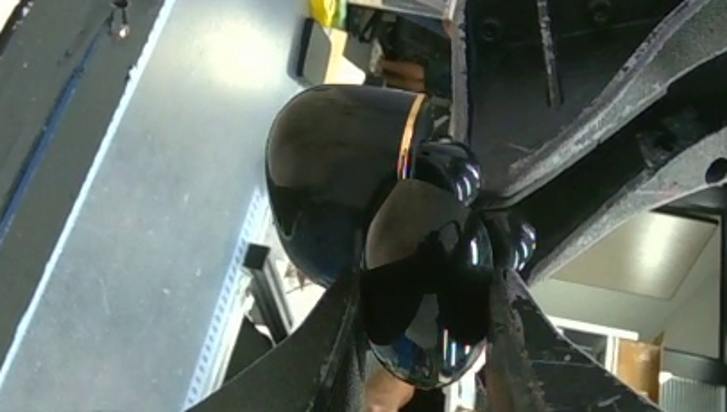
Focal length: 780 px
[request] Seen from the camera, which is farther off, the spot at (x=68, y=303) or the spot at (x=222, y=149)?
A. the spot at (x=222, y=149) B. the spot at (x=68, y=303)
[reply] A
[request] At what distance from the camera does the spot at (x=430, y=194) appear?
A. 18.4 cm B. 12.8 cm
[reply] B
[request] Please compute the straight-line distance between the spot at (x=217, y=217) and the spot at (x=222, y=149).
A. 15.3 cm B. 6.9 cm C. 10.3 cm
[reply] B
